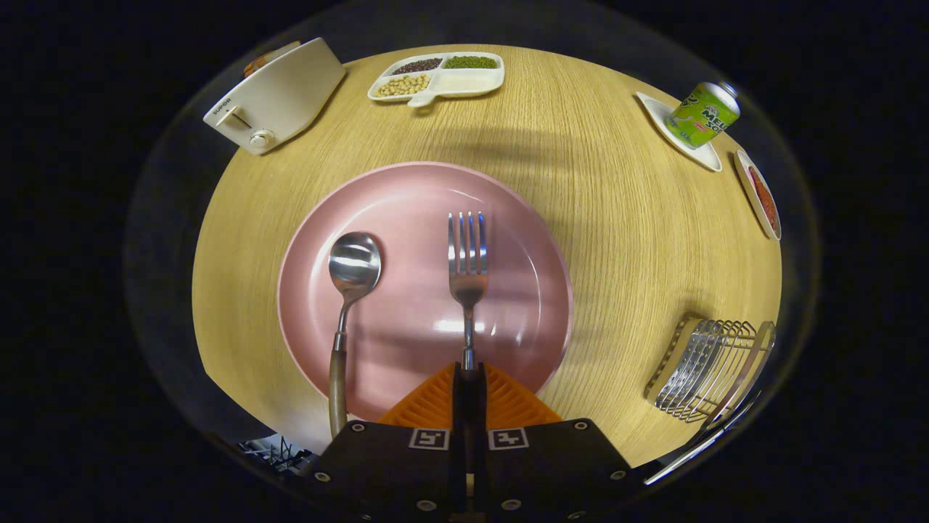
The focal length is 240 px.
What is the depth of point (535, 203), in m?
0.172
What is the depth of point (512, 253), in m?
0.157
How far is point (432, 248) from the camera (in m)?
0.164
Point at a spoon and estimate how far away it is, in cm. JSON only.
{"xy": [353, 255], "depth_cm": 15.6}
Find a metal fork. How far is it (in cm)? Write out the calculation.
Location: (466, 266)
Opposite edges: (450, 291), (485, 290)
Size in the image = √((485 - 450)² + (291 - 290)²) = 35 px
Real size ≈ 2.2 cm
Depth = focal length · real size / size in the image = 240 · 2.2 / 35 = 15.1 cm
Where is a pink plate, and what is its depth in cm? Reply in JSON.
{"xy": [395, 204], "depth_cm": 16.6}
